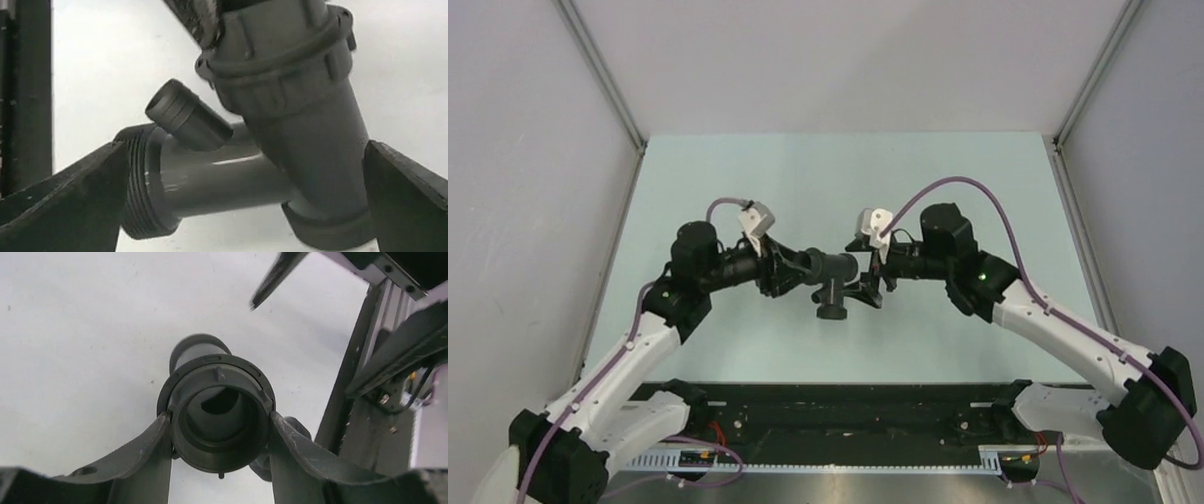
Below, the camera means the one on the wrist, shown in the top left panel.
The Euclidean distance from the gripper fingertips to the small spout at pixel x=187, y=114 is 0.053 meters.
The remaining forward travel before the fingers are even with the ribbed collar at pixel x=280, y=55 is 0.038 meters.
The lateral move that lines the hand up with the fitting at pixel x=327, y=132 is 0.036 meters right.
